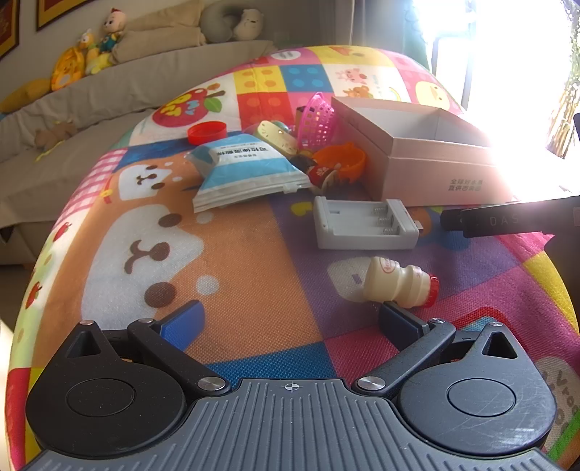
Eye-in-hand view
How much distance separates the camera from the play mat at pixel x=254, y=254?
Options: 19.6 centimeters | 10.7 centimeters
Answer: 19.6 centimeters
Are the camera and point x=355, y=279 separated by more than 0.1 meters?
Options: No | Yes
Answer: Yes
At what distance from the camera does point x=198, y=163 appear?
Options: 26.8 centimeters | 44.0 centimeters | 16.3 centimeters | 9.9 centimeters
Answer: 26.8 centimeters
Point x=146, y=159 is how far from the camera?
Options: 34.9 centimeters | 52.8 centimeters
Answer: 34.9 centimeters
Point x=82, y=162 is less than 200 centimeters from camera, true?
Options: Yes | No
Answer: Yes
